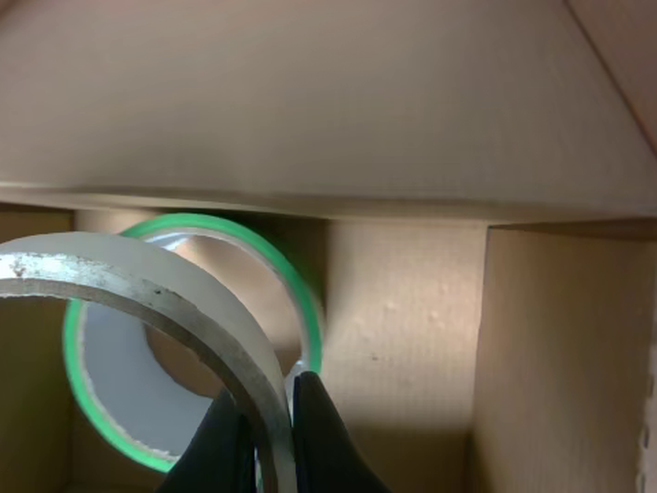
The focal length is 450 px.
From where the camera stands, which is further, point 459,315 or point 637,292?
point 459,315

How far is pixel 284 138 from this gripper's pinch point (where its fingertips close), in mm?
61

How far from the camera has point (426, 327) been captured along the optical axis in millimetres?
191

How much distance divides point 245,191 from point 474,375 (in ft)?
0.462

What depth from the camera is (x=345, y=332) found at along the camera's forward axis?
0.192 m

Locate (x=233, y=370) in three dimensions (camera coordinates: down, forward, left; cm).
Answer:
(2.0, 7.1, 1.6)

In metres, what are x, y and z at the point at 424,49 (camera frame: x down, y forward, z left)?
(-0.055, 0.128, -0.027)

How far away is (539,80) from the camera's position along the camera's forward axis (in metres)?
0.117

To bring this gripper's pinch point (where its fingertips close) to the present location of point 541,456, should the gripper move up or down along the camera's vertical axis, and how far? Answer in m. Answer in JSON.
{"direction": "down", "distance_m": 0.027}

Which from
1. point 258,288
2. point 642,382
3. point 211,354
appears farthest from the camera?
point 258,288

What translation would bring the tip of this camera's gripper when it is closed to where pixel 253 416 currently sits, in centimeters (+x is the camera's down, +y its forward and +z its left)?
(-0.6, -2.2, 0.2)

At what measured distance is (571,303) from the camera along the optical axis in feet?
0.409

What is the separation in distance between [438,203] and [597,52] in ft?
0.228

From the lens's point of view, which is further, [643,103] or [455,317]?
[455,317]

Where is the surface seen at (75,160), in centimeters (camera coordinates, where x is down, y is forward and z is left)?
(-2.1, 10.1, 6.1)

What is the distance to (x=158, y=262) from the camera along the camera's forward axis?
0.079m

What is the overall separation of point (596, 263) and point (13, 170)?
5.64 inches

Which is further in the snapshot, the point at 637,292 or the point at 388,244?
the point at 388,244

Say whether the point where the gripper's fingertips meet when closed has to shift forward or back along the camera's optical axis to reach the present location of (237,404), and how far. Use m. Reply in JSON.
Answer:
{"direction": "back", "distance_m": 0.020}

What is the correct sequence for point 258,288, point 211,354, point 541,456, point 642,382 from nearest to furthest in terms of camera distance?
point 211,354 < point 642,382 < point 541,456 < point 258,288

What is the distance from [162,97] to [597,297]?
12.1cm

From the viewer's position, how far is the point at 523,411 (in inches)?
5.83

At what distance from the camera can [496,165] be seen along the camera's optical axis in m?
0.098

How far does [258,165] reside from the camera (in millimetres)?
99

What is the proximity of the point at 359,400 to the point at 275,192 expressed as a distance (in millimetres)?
128

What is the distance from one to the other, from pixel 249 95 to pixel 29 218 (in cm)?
11.5

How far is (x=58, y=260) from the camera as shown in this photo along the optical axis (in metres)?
0.064
